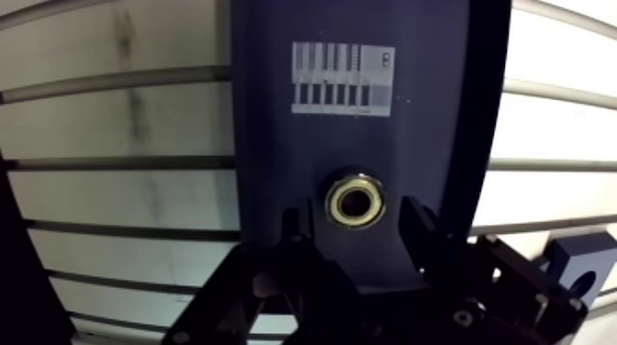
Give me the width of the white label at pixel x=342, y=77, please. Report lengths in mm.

Approximately 36 millimetres.

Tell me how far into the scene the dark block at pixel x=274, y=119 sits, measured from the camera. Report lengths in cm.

Its depth is about 17.6 centimetres.

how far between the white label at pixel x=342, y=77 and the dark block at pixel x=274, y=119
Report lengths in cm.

Straight line: 4.0 centimetres.

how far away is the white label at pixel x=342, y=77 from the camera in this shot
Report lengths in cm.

Roughly 16.6 centimetres.

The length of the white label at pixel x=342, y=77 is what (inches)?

around 2.0 inches

